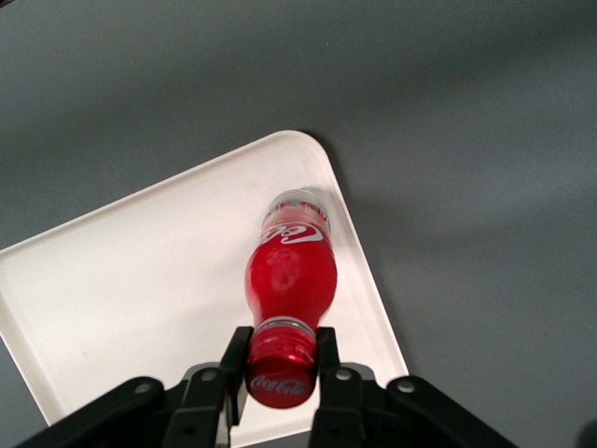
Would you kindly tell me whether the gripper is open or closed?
The gripper is closed on an object.
From this vantage point, how far off is the coke bottle @ column 290, row 279, in inches?
about 6.4 inches
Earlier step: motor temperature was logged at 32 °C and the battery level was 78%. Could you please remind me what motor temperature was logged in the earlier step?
32 °C
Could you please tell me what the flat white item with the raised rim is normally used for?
Holding or carrying things
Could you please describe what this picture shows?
A black gripper is holding a small red Coca-Cola bottle by its cap end, above a white tray on a dark grey surface.
Judge whether the tray @ column 141, row 308 lies more than 10 inches away from the camera. Answer yes or no.
yes
